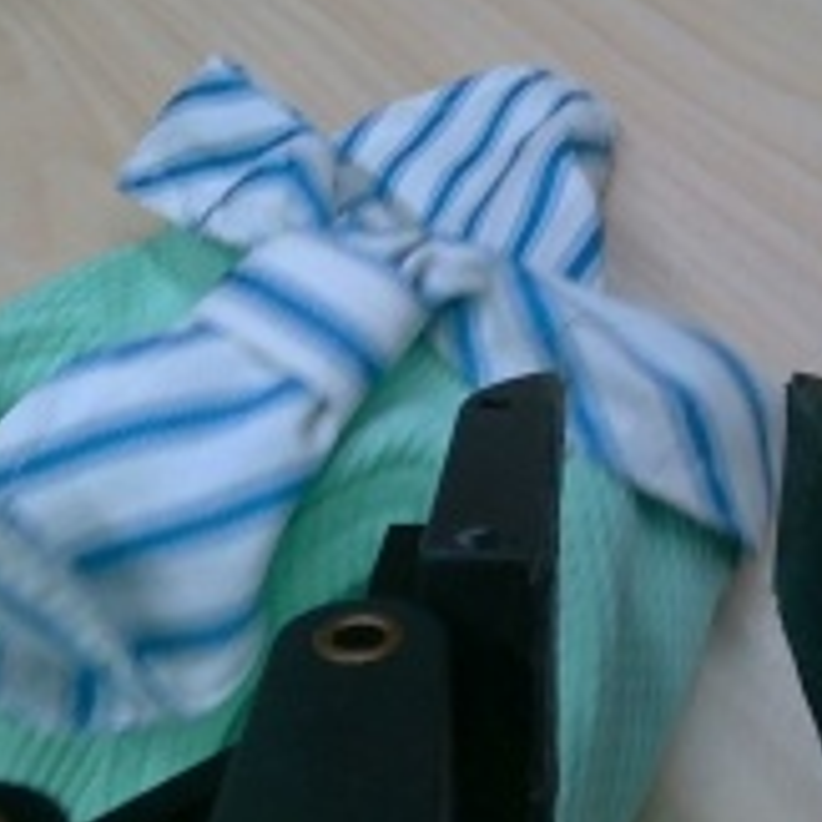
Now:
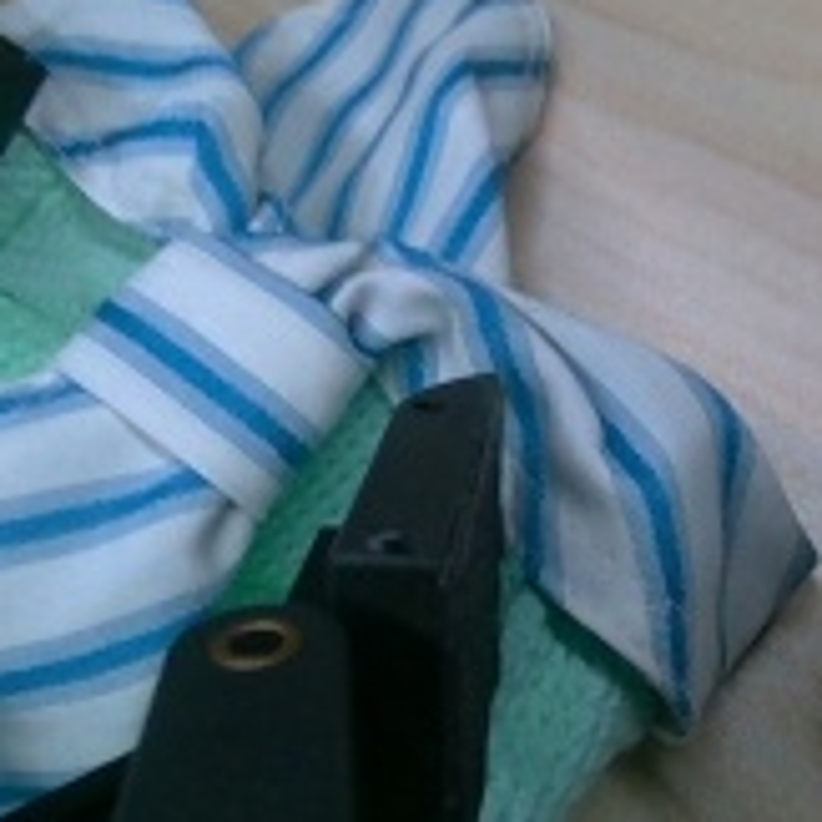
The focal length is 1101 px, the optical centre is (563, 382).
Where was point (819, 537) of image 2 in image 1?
out of view
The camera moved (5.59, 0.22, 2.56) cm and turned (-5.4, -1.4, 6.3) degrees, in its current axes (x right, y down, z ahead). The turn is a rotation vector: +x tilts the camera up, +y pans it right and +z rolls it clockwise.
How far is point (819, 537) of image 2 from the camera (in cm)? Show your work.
Same point in image 1: out of view, so can't triangulate
Depth by eye ≈ 11.5 cm
